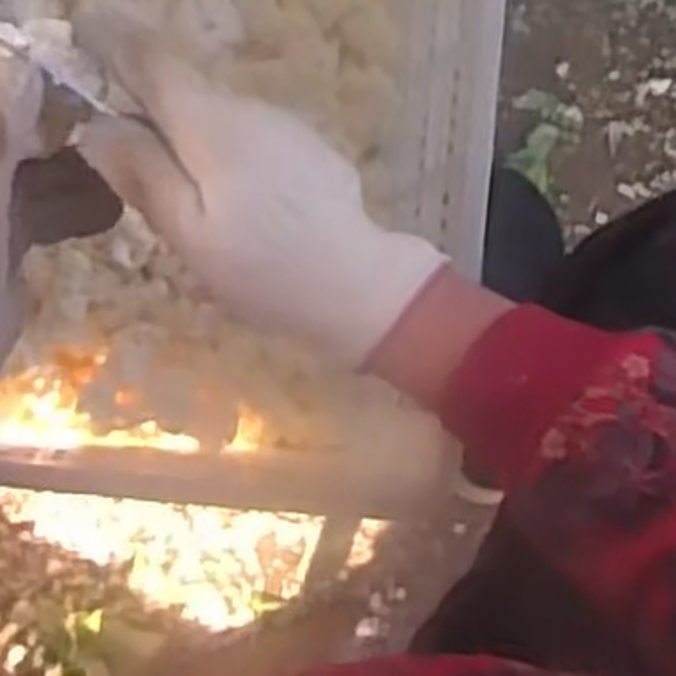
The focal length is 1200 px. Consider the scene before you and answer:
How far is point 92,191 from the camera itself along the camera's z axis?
1.697 feet

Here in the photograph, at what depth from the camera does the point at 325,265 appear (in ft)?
1.580

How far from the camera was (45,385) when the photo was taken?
80.4 cm

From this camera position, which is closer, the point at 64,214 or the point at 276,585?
the point at 64,214

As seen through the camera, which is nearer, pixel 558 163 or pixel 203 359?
pixel 203 359

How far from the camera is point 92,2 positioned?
791 mm

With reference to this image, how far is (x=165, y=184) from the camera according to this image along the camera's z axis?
0.473 metres

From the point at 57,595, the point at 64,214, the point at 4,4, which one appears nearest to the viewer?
the point at 64,214

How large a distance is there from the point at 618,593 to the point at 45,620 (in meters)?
0.573

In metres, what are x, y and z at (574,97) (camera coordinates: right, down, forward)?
(0.194, -0.198, 0.986)

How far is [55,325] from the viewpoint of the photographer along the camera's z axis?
779 millimetres

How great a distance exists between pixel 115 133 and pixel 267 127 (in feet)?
0.201

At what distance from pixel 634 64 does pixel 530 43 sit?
0.093 m

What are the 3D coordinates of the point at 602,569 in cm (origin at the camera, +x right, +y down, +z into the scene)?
(9.6, 8.3, 45.3)

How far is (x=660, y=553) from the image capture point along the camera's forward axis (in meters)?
0.436

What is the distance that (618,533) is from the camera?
0.445 metres

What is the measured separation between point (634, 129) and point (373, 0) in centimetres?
26.0

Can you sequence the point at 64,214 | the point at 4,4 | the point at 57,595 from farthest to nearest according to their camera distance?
the point at 57,595 > the point at 4,4 > the point at 64,214

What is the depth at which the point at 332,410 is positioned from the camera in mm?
928

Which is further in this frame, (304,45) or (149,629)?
(149,629)

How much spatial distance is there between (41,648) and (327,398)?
0.285 m

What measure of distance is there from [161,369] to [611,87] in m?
0.453

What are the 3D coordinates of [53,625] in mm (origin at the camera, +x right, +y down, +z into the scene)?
(-214, 215, 913)
